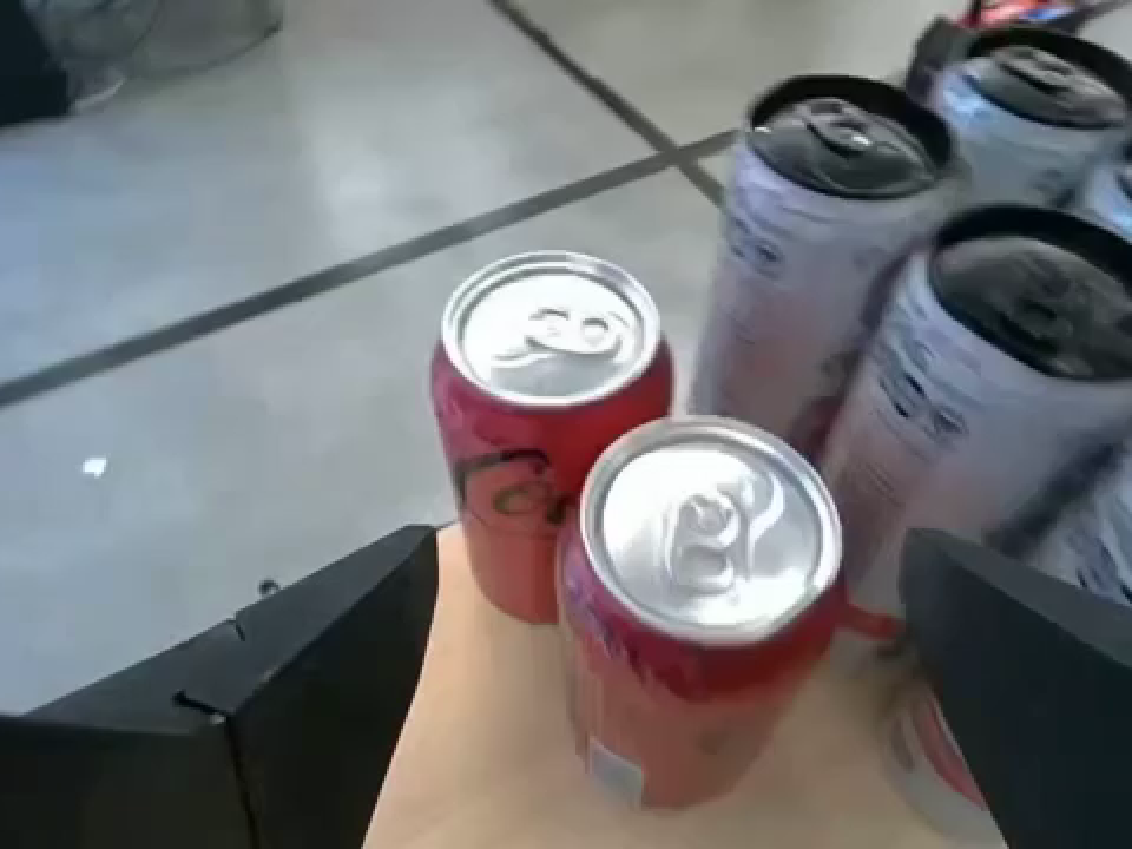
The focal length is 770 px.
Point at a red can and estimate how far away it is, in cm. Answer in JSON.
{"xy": [553, 357], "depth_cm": 18.7}
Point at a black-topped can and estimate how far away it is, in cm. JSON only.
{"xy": [1041, 97], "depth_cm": 21.2}
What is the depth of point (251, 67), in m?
2.40
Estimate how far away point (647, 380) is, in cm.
18.8
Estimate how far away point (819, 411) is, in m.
0.23
